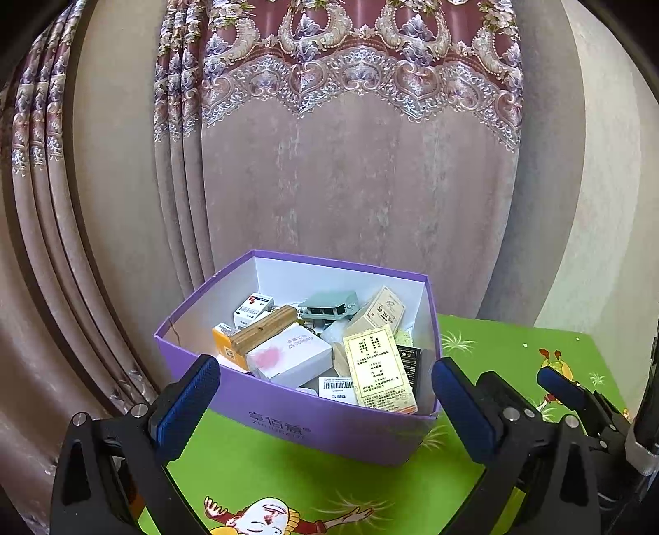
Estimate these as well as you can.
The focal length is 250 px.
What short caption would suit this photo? Robot grippers around a box of small packages
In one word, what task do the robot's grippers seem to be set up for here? Sorting
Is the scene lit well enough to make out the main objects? Yes, the scene is lit well enough to see the main objects clearly.
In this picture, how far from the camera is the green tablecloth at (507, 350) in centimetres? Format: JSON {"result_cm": 37.5}
